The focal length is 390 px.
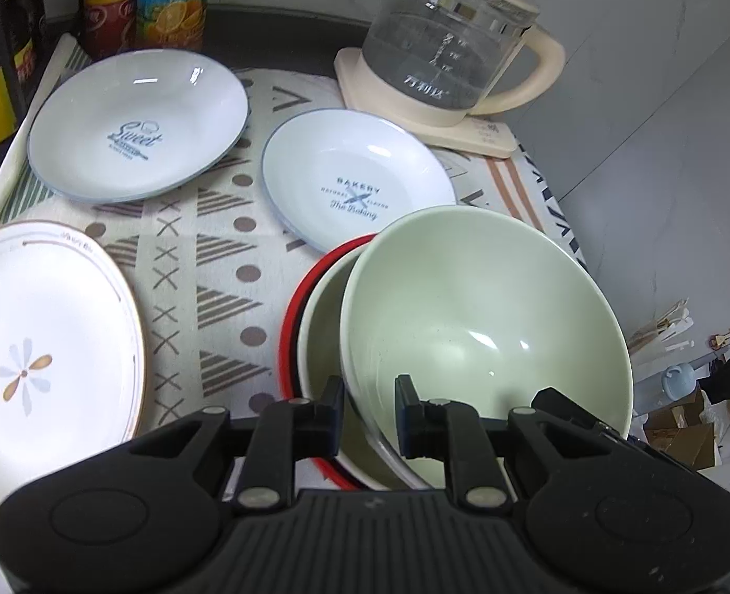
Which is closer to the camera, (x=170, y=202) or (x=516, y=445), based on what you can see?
(x=516, y=445)

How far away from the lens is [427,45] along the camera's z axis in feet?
0.96

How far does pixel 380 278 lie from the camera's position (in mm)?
181

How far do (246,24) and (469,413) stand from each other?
0.47 metres

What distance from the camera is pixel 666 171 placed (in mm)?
684

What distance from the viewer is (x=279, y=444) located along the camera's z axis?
80 mm

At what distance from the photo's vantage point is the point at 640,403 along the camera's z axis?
61.1 cm

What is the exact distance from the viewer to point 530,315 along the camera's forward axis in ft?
0.70

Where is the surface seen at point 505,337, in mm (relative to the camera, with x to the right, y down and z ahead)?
(84, 24, 221)

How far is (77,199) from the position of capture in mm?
221

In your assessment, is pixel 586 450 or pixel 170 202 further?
pixel 170 202

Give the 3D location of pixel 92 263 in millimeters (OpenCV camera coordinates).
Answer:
(-175, -20, 204)

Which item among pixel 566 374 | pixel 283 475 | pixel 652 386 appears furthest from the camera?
pixel 652 386

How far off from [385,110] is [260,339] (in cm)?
26.0

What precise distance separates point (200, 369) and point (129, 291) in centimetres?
6.6

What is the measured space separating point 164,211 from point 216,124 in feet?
0.31

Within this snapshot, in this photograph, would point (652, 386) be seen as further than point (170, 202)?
Yes

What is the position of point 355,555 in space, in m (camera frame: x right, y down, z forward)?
(-0.001, 0.037, 0.047)

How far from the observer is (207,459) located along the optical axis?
0.245 feet

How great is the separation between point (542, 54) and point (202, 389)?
0.44 metres

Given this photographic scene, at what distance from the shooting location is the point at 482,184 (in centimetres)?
40.6

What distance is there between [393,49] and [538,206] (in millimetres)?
251

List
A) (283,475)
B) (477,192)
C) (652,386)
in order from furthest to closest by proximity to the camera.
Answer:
(652,386) > (477,192) > (283,475)
